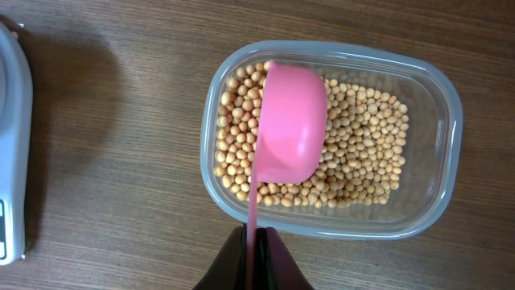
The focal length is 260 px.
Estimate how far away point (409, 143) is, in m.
0.193
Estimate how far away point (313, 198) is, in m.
0.183
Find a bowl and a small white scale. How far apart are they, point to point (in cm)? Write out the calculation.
Bowl: at (399, 75), depth ≈ 16.8 cm
Small white scale: at (14, 72), depth ≈ 20.8 cm
Difference in the image plane ≈ 28.7 cm
Depth difference = 20.8 − 16.8 = 4.0 cm
Distance = √(difference in the image plane² + depth difference²) = √(28.7² + 4.0²) = 29.0 cm
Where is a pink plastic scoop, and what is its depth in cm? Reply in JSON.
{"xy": [294, 107], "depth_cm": 13.6}
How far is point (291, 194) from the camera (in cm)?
17.8
